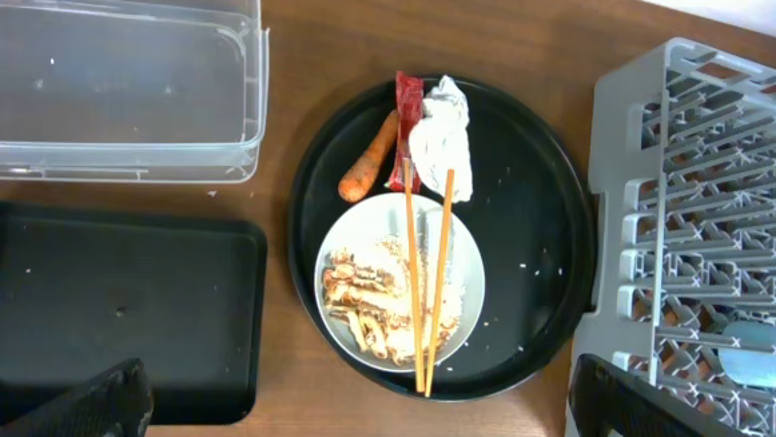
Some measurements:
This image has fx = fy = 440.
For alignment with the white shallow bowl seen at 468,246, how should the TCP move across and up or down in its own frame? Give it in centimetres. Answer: right 11.5 cm; down 16.0 cm
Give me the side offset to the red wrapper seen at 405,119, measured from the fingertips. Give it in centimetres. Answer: right 4.5 cm
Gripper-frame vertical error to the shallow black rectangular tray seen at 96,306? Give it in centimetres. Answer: down 17.8 cm
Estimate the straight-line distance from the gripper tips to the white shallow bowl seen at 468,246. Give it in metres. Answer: 0.405 m
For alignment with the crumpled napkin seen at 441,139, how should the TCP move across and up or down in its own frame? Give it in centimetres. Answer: right 8.6 cm; down 5.4 cm
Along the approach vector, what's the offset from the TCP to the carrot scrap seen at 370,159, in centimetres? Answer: 37.8 cm
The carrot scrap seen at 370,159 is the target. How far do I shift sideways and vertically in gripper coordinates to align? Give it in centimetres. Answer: right 0.6 cm; down 6.8 cm
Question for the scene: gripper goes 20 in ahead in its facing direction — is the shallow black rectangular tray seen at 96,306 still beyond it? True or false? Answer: false
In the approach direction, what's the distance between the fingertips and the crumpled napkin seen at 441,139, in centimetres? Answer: 41.0 cm
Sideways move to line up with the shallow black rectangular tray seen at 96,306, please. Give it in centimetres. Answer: left 25.7 cm
